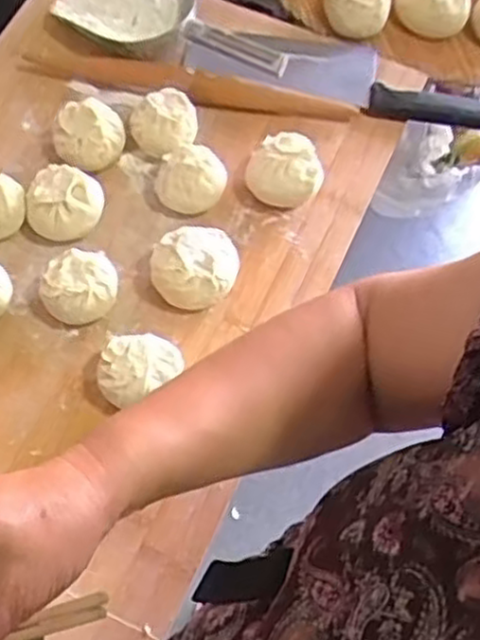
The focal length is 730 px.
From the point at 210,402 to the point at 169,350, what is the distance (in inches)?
8.94

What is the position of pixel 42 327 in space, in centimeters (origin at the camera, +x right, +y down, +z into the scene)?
(-16.7, 0.7, 60.2)

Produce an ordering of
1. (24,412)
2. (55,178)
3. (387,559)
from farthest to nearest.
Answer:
1. (55,178)
2. (24,412)
3. (387,559)

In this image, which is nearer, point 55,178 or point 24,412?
point 24,412

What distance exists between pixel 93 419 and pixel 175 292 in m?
0.124

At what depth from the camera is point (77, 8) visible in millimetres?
744

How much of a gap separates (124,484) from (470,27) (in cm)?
65.3

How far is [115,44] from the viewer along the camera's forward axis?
2.333 ft

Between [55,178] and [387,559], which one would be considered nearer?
[387,559]

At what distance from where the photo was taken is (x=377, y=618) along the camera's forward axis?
0.877 feet

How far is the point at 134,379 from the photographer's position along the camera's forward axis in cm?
54.4

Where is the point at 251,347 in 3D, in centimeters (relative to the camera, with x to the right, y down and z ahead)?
(0.4, 1.6, 37.3)

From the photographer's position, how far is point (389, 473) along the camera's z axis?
0.307m

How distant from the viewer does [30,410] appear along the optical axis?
0.565 meters

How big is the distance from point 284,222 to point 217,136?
0.388 feet

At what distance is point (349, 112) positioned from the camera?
73.8cm

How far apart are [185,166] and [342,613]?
0.443 m

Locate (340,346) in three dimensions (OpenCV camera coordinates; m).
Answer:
(0.048, 0.016, 0.372)

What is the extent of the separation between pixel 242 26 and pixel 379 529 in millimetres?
631

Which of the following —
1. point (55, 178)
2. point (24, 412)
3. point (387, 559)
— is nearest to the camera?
point (387, 559)

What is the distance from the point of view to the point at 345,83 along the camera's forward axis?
766 millimetres

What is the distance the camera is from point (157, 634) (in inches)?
19.36
